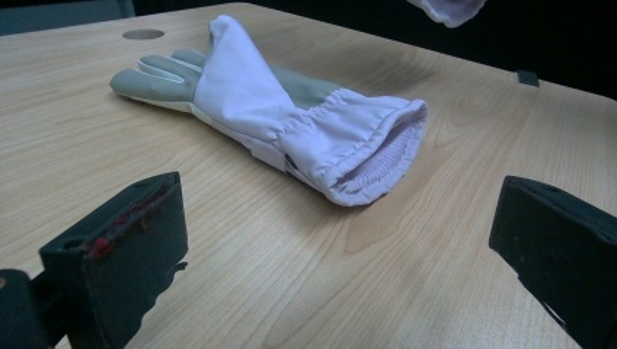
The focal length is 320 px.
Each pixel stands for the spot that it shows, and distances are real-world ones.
The distance from the point at (x=243, y=79) to the point at (x=608, y=204) is 250 millimetres.
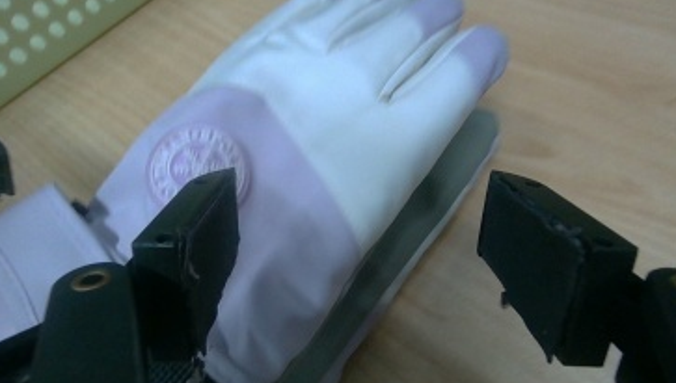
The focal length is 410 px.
The distance from the point at (x=360, y=93) to the white glove at (x=326, y=125) is 27 millimetres.
